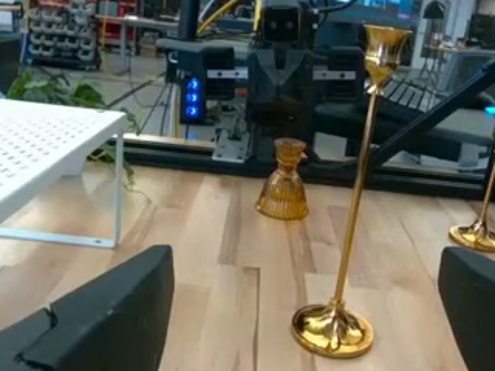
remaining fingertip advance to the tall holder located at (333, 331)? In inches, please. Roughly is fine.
10 inches
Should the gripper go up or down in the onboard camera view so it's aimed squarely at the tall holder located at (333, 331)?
Down
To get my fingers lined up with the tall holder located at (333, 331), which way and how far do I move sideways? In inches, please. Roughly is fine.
2 inches right
